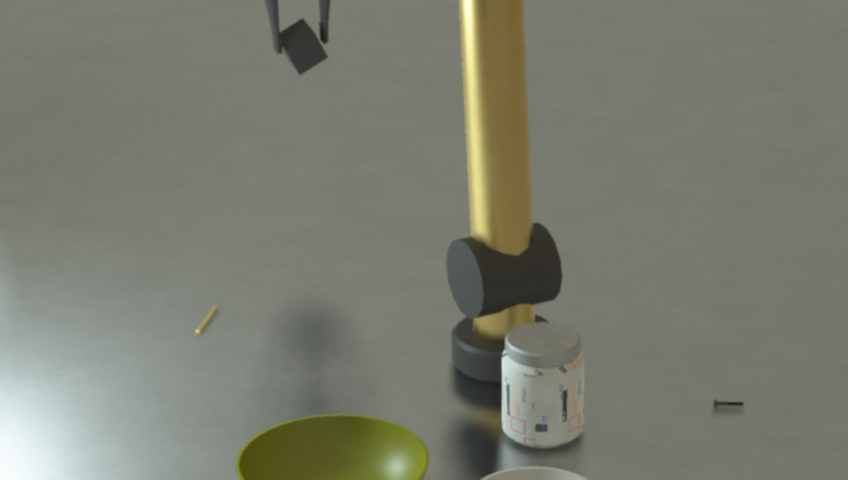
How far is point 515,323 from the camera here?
2.266 meters

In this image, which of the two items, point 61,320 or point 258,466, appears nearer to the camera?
point 258,466

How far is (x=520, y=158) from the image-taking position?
2212 mm

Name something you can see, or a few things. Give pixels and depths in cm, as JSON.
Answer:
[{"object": "jar", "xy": [542, 385], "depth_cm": 211.2}]

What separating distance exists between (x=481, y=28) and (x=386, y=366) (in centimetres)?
37.6

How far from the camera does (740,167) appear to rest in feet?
9.152

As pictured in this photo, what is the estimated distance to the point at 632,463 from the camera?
211.6cm

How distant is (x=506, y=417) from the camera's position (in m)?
2.152

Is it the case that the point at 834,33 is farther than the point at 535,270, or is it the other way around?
the point at 834,33

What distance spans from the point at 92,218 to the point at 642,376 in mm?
752

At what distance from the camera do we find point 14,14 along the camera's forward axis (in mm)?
3405

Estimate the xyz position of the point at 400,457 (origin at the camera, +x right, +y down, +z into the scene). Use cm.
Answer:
(-2.2, 20.1, 208.3)

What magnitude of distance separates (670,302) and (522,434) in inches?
14.28

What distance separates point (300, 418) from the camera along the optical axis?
2111mm

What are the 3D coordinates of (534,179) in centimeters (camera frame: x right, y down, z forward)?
(13.6, -7.4, 276.5)

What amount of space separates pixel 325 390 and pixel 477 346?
0.523ft

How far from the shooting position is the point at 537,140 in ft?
9.469

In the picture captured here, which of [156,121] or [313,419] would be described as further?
[156,121]
